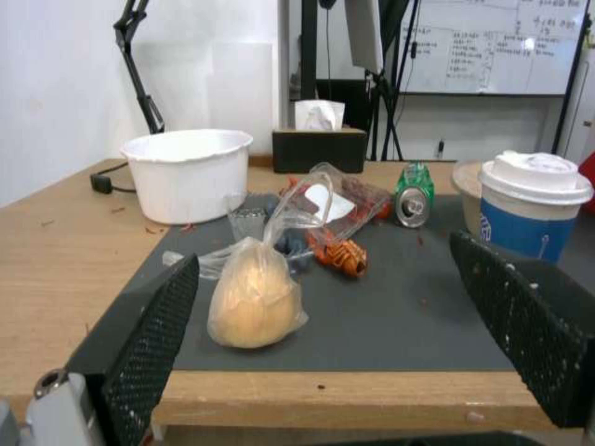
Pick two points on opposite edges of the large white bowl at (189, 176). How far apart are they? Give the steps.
Real size ≈ 18.5 cm
Edges: (134, 182), (247, 170)
Apparent size = √((247 - 134)² + (182 - 170)²) = 114 px
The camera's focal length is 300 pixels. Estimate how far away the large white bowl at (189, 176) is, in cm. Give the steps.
Depth = focal length × real size / apparent size = 300 × 18.5 / 114 = 48.7 cm
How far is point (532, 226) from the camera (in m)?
0.273
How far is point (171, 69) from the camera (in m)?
0.794
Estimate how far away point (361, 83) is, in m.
2.445
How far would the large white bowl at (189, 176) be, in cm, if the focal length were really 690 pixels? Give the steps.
Depth = focal length × real size / apparent size = 690 × 18.5 / 114 = 112.0 cm
